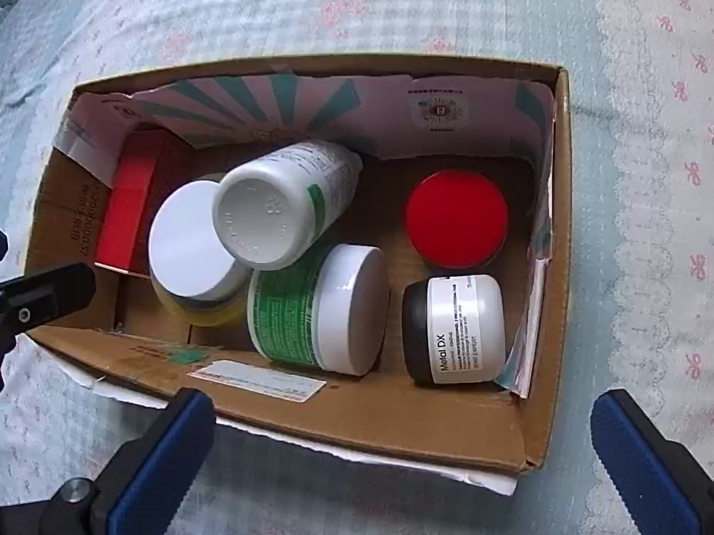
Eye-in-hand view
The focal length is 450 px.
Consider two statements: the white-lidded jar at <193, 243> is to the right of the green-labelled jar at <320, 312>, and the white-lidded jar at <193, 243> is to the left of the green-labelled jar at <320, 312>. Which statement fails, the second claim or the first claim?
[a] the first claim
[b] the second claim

a

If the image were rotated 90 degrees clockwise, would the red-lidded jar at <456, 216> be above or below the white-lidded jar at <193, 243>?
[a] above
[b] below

b

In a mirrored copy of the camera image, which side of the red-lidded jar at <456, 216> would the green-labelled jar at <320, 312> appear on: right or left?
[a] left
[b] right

b

